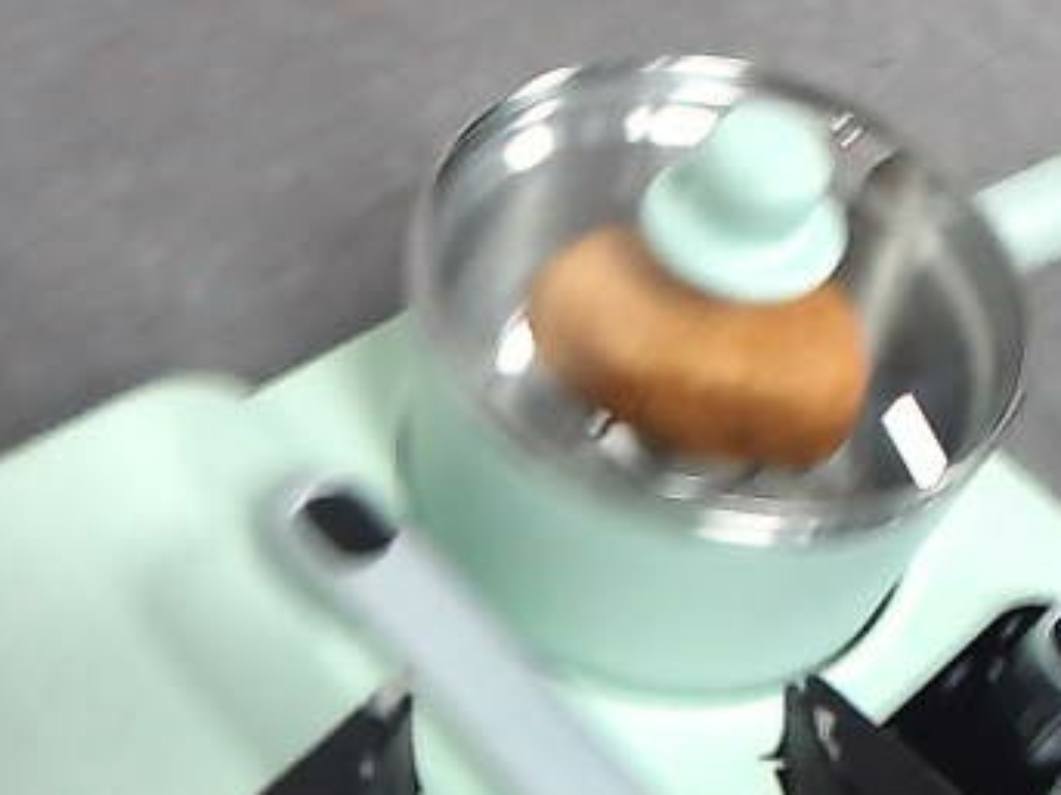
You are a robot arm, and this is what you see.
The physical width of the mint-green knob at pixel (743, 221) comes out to 4.4 cm.
